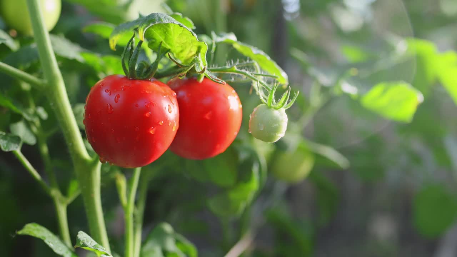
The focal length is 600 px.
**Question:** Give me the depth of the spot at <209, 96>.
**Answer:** Approximately 41.3 cm.

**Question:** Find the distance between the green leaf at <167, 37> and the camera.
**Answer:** Approximately 38.4 cm.

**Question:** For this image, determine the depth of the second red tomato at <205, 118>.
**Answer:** Approximately 41.3 cm.

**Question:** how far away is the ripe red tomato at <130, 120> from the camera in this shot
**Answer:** Approximately 37.7 cm.

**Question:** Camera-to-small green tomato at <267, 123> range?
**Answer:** Approximately 37.7 cm.

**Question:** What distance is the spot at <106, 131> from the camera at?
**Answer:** Approximately 37.9 cm.

